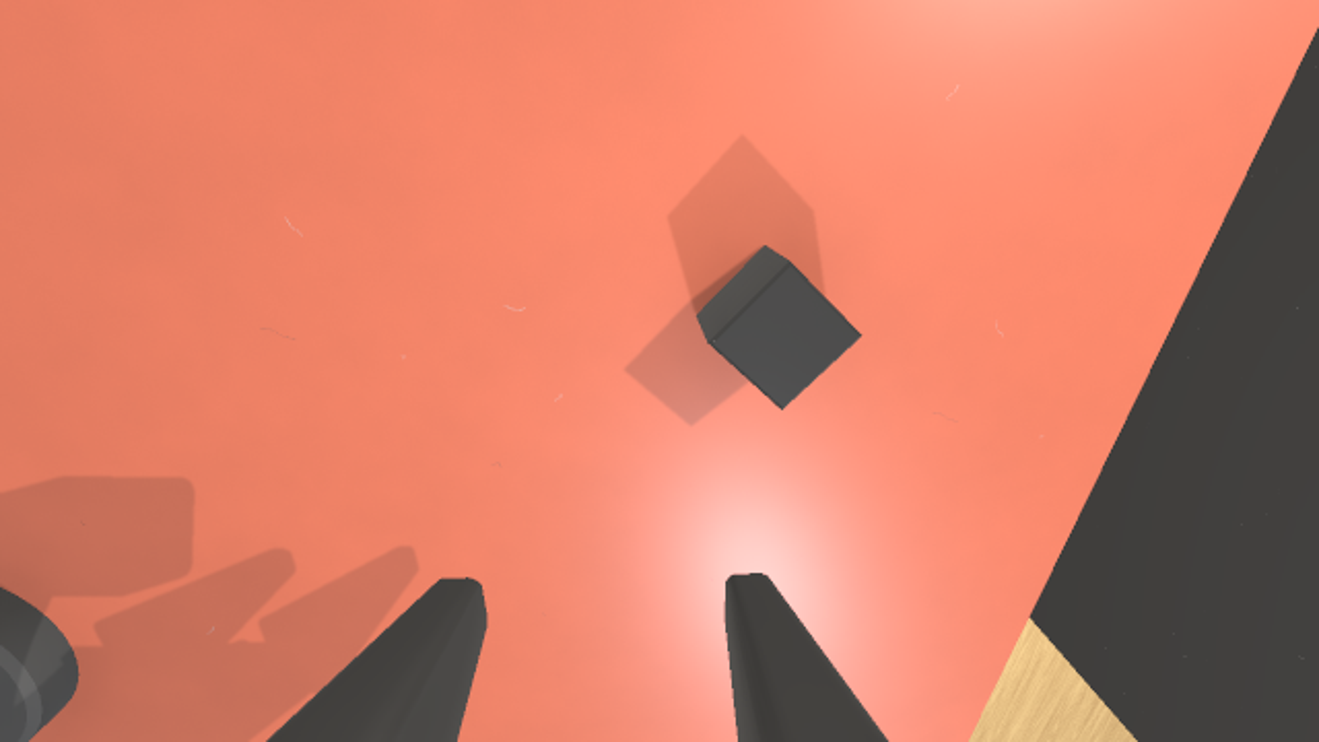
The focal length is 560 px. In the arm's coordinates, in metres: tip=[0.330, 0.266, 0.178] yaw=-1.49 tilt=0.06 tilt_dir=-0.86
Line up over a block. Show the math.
Block: at (775, 326)
Going straight down, the gripper lands at: (617, 352)
Offset right in the picture ~ 0.050 m
Offset up in the picture ~ 0.019 m
Picture right, in the arm's axes = (cos(yaw), sin(yaw)) = (cos(-1.49), sin(-1.49)) = (0.081, -0.997)
Picture up, in the arm's axes = (-sin(yaw), cos(yaw)) = (0.997, 0.081)
Move = offset right * picture right + offset up * picture up = 0.050 * (0.081, -0.997) + 0.019 * (0.997, 0.081) = (0.023, -0.048) m
Goal = tip + move = (0.330, 0.266) + (0.023, -0.048) = (0.353, 0.218) m
Length of the move = sqrt(0.023**2 + (-0.048)**2) = 0.053 m
Lined up already (within 0.02 m)? 0.053 >= 0.02, so no
